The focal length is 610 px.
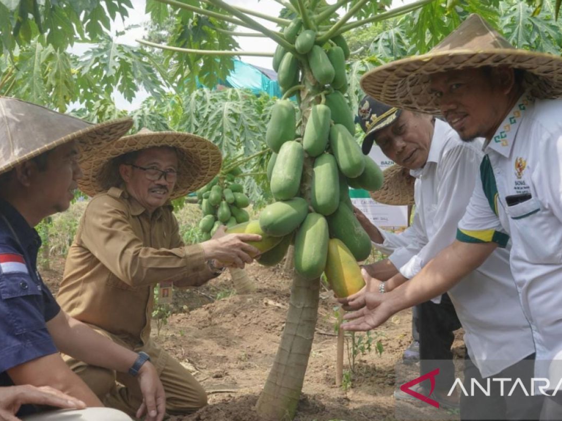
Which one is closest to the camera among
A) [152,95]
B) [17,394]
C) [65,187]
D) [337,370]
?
[17,394]

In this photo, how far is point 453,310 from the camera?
421cm

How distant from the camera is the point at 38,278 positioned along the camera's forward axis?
252 cm

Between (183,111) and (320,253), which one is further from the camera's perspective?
(183,111)

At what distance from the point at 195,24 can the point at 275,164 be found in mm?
1594

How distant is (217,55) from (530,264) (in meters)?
2.60

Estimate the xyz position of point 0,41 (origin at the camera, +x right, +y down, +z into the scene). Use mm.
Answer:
(-1201, -722, 2606)

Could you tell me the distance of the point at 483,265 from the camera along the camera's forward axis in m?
2.87

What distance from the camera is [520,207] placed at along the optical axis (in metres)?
2.07

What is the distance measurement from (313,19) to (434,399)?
2633 mm

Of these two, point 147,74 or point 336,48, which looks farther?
point 147,74

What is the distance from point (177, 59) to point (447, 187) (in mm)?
2443

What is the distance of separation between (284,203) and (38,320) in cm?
115

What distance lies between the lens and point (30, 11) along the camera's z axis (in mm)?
2393

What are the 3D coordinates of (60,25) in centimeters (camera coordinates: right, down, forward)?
(-99, -83, 274)

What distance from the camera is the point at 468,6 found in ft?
12.6

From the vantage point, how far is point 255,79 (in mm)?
19355

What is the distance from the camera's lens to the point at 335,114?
2.97 meters

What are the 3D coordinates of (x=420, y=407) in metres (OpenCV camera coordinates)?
(0.89, 1.25, 3.84)

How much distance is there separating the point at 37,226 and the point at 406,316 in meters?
5.20

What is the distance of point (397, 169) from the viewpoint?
14.7 feet

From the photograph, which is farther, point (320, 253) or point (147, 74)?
point (147, 74)

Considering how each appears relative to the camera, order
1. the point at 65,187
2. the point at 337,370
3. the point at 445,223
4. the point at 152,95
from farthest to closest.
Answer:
the point at 152,95
the point at 337,370
the point at 445,223
the point at 65,187
